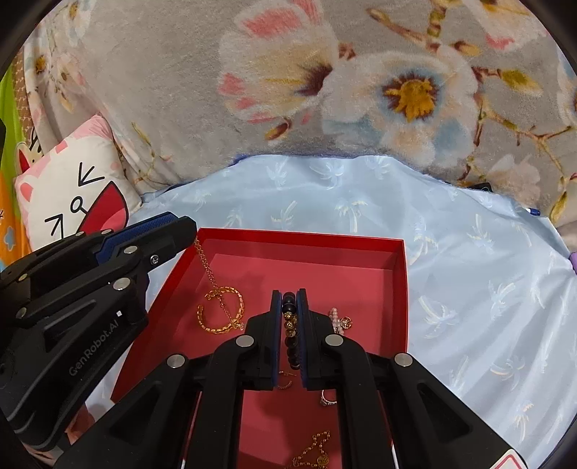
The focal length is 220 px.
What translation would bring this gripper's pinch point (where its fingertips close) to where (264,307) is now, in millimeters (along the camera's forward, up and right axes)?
(103, -33, -28)

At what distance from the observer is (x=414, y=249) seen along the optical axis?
22.6cm

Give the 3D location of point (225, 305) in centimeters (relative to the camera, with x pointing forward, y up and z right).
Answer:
(24.2, -7.1, -7.4)

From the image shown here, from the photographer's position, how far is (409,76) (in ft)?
0.567

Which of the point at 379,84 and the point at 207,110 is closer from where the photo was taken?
the point at 379,84

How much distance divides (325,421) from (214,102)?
0.414 metres

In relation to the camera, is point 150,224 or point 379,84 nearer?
point 150,224

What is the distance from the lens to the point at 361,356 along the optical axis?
6.9 centimetres

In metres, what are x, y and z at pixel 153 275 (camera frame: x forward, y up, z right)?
(0.295, -0.050, -0.208)

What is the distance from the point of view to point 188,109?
291 mm

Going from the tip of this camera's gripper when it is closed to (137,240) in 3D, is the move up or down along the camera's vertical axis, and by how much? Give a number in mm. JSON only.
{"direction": "up", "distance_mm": 37}

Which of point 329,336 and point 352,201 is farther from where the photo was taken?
point 352,201

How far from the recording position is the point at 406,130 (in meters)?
0.236

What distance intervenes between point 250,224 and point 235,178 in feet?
0.354

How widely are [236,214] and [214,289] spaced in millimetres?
124

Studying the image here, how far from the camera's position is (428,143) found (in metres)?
0.241

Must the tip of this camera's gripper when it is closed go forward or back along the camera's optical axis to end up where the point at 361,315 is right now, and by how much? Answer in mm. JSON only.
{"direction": "forward", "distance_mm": 75}

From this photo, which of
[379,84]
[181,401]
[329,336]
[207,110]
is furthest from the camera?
[207,110]

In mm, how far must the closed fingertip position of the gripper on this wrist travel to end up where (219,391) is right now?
79

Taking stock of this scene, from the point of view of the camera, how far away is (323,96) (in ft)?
0.780

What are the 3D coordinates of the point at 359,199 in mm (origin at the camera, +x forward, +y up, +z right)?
(276, 56, 90)

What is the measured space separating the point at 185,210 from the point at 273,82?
26.7 centimetres

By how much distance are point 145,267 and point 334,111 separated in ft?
0.915

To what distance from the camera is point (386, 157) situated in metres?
0.270

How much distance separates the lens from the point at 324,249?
23.7 centimetres

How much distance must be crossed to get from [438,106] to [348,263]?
0.749 ft

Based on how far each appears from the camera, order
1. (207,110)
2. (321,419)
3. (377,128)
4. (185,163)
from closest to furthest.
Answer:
(321,419)
(377,128)
(207,110)
(185,163)
